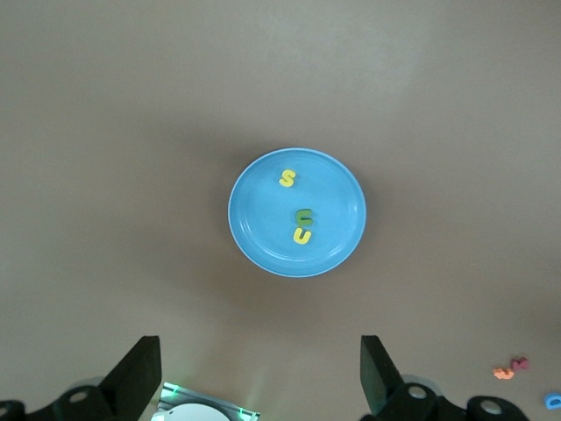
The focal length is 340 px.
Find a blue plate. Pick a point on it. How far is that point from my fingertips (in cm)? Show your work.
Where the fingertips would meet: pixel (261, 342), depth ≈ 16.4 cm
Blue plate: pixel (269, 228), depth ≈ 51.6 cm
Ahead = object depth - fingertip depth = 51.6 - 16.4 = 35.2 cm
Right of the fingertips ≈ -1.0 cm
Down from the fingertips ≈ -4.1 cm
Straight-line distance = √(ahead² + right² + down²) = √(35.2² + (-1.0)² + (-4.1)²) = 35.5 cm
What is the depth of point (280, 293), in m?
0.561
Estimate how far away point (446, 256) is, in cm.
52.3
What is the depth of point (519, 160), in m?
0.468
